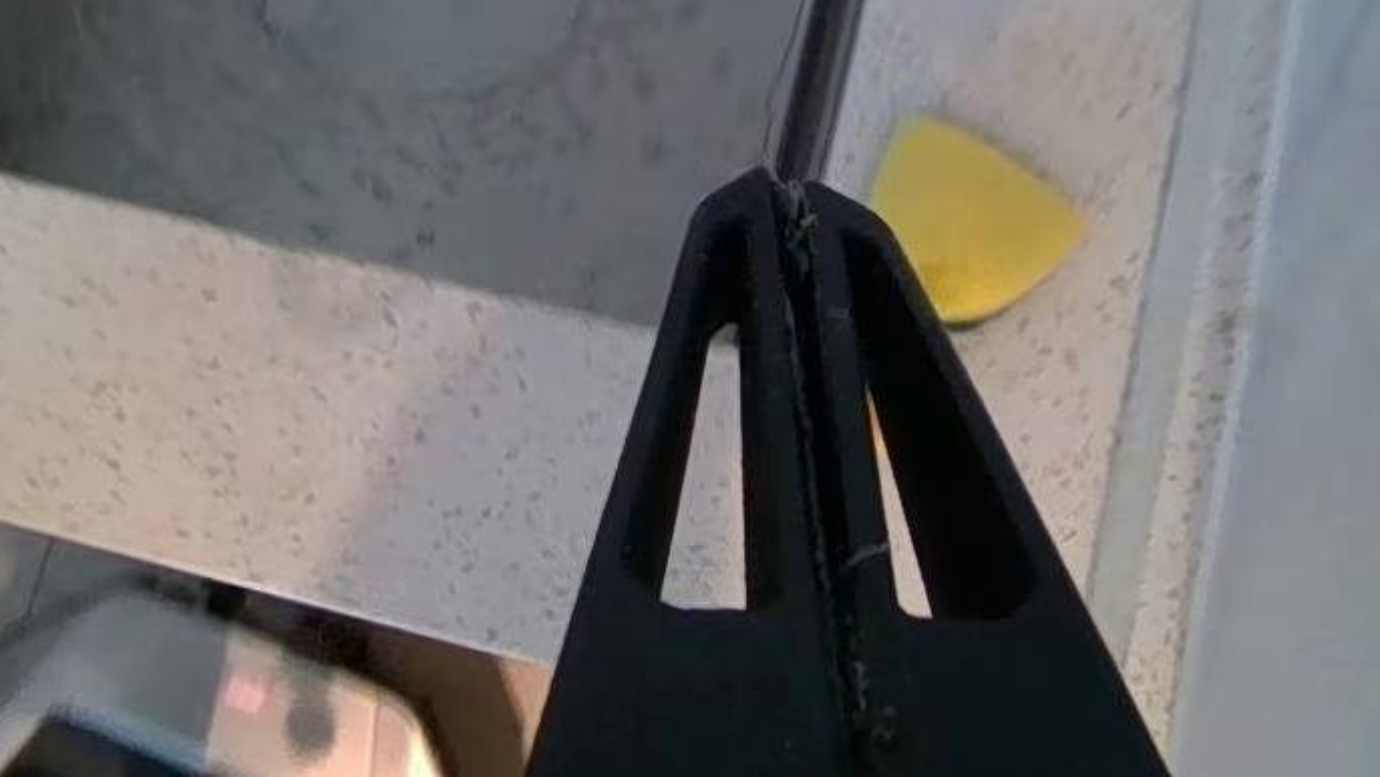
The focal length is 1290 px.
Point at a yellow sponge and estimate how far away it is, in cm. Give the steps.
Pixel: (988, 224)
Edges: (899, 126), (1028, 288)
Size in pixels = √((1028 − 899)² + (288 − 126)²) = 207 px
Real size ≈ 6.4 cm
Distance from the camera = focal length × real size / size in pixels = 1290 × 6.4 / 207 = 39.9 cm
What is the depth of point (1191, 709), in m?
0.35
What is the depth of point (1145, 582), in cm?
35.6
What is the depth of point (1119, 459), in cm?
38.9
